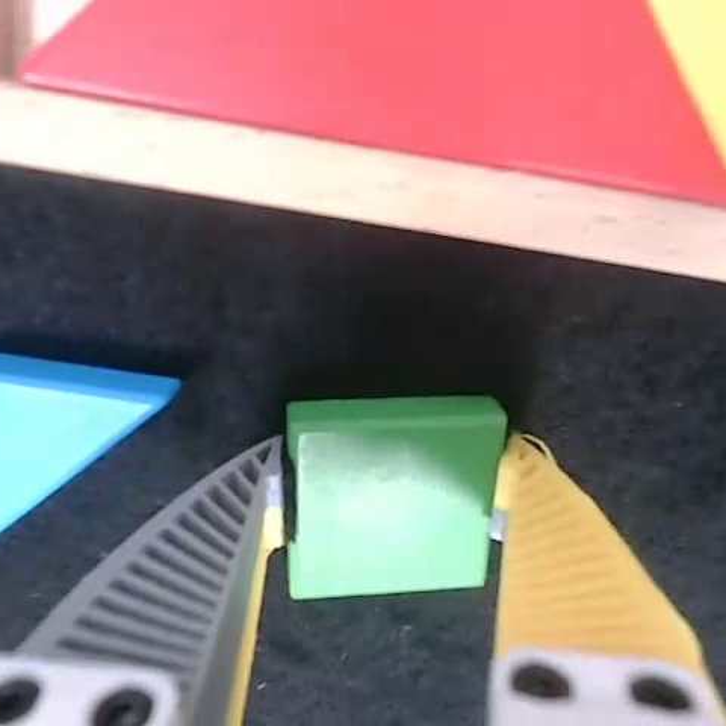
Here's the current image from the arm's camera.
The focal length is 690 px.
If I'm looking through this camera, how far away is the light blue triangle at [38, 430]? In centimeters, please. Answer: 10.9 centimeters
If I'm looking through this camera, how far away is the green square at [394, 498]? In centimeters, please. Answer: 11.5 centimeters
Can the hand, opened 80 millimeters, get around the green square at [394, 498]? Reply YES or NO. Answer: YES
